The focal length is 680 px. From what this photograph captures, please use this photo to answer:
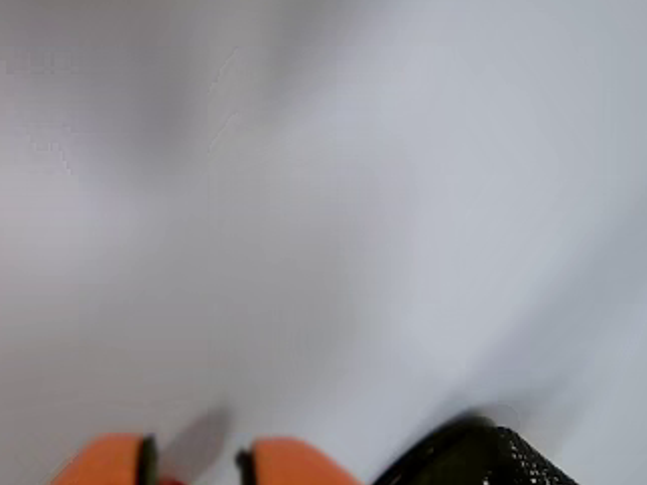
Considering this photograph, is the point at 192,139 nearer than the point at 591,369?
Yes

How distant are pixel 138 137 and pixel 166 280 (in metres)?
0.023

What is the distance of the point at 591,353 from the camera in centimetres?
26.1

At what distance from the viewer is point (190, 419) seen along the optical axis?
0.114 meters

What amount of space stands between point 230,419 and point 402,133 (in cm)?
5.8

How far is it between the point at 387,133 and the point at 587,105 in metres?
0.063

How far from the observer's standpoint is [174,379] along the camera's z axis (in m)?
0.105

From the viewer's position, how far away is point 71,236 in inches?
3.09

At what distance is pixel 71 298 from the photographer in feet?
0.272

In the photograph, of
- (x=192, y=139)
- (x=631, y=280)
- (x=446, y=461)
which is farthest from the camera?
(x=631, y=280)

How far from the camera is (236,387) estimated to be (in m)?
0.119

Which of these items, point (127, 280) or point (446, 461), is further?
point (446, 461)

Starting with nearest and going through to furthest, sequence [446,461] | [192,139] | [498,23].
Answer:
[192,139] → [498,23] → [446,461]

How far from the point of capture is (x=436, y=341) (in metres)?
0.166

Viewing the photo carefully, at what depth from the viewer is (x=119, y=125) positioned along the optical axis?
3.01 inches

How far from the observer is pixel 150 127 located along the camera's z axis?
7.9 centimetres

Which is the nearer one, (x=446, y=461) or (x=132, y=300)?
(x=132, y=300)

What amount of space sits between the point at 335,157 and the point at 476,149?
38 millimetres

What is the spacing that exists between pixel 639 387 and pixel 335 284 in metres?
0.277

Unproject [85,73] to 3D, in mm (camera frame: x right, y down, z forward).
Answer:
(-25, -18, 70)

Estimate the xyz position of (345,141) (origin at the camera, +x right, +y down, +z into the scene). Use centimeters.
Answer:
(0.3, -1.5, 10.5)

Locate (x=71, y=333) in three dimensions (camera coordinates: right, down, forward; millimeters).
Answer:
(-33, 12, 86)

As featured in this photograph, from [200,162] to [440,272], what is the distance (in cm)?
7.6
